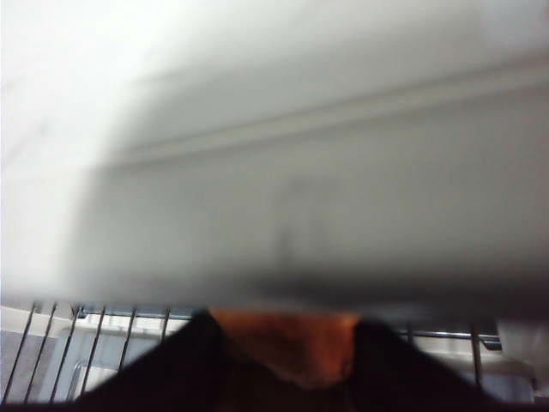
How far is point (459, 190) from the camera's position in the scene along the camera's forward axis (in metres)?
0.063

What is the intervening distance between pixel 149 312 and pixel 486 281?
0.204 meters

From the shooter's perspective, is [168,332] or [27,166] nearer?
[27,166]

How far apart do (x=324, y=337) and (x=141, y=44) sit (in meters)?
0.072

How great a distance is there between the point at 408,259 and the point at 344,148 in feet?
0.073

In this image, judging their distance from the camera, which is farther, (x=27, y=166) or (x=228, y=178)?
(x=27, y=166)

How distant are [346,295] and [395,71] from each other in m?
0.043

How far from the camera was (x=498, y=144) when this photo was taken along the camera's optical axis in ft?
0.210

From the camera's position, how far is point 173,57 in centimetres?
8.3

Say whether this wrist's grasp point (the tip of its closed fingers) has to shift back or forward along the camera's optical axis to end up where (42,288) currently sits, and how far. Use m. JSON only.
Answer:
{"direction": "forward", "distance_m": 0.026}

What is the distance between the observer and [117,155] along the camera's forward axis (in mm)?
87

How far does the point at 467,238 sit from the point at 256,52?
0.055m

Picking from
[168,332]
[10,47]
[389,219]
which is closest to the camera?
[389,219]

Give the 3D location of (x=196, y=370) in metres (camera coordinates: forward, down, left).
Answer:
(0.084, 0.036, 0.019)

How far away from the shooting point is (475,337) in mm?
170

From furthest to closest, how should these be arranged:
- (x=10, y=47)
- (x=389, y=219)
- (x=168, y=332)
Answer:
(x=168, y=332) → (x=10, y=47) → (x=389, y=219)

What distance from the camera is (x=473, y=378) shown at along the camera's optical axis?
0.167 m

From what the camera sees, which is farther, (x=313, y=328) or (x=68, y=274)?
(x=68, y=274)

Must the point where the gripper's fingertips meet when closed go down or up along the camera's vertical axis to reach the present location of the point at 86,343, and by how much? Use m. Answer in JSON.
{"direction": "down", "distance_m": 0.068}

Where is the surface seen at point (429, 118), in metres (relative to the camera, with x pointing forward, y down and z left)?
(0.068, -0.015, -0.026)

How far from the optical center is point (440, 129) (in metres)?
0.067

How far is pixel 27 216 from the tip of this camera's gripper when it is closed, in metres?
0.105

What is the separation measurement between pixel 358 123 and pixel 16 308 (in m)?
0.265

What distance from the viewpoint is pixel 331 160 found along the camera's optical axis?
0.070 meters

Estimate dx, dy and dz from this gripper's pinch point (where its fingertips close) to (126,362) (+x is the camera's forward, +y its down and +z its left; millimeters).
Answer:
(138, 76, 105)

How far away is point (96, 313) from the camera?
0.260 metres

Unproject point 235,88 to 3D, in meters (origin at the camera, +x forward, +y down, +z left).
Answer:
(0.083, -0.025, 0.010)
